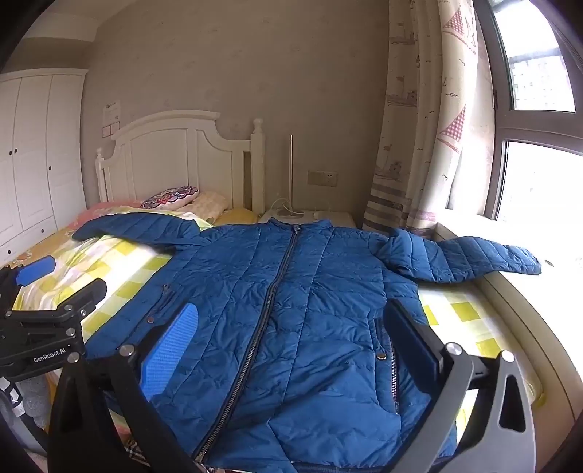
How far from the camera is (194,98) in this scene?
113.5 cm

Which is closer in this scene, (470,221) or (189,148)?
(470,221)

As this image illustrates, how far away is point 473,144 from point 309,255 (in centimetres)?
82.8

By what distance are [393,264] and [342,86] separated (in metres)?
1.097

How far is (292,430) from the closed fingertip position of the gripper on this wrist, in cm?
13.8

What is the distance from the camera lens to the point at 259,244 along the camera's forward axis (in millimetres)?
549

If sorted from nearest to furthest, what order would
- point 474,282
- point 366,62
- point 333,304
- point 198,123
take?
point 333,304, point 474,282, point 366,62, point 198,123

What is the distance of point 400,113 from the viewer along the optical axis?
819 mm

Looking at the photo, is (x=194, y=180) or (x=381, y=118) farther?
(x=194, y=180)

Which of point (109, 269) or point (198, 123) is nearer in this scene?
point (109, 269)

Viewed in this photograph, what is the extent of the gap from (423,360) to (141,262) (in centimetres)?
56.9

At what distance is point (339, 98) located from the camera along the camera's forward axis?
1.067 m

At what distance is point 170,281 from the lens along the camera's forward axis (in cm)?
38.5

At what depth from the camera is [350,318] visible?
0.316 m

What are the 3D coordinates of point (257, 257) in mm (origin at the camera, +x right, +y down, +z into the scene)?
(-75, 39, 493)

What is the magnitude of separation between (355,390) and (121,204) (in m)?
1.799

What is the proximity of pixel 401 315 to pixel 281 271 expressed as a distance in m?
0.356

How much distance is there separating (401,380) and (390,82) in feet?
3.815

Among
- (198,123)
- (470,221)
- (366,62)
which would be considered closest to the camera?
(470,221)

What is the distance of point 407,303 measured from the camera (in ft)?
1.093

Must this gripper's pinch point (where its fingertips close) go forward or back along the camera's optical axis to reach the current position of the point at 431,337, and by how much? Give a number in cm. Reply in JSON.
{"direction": "back", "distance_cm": 5.6}

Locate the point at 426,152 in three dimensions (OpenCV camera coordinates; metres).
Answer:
(0.402, -0.259, 0.550)

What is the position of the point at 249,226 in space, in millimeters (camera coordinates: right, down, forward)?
(-117, -38, 632)

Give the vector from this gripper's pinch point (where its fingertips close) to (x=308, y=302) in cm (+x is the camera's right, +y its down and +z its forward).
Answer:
(2.5, 6.1, 21.6)

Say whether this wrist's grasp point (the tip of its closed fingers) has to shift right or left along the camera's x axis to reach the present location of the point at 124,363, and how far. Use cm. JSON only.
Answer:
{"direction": "left", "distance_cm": 6.1}

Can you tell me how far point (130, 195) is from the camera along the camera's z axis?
141.1 centimetres

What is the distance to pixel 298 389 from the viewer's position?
202mm
